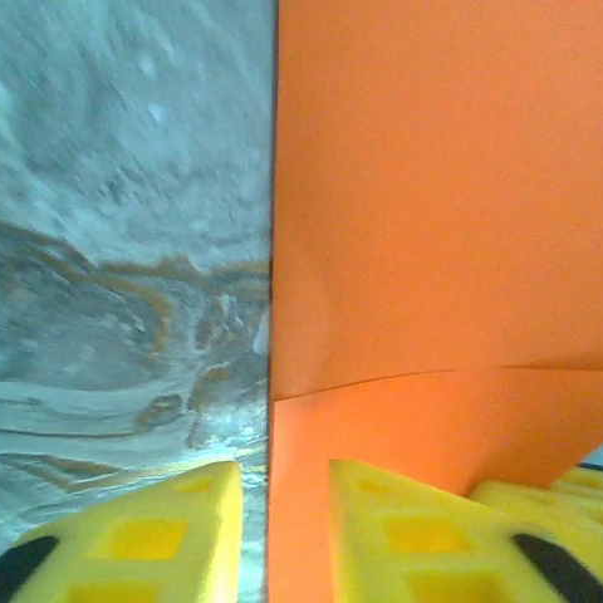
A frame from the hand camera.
| alignment offset from the gripper axis to the orange sheet at column 474, row 197 | right 0.04 metres, up 0.05 metres |
| the orange sheet at column 474, row 197 along-axis distance ahead of gripper | 0.03 metres |
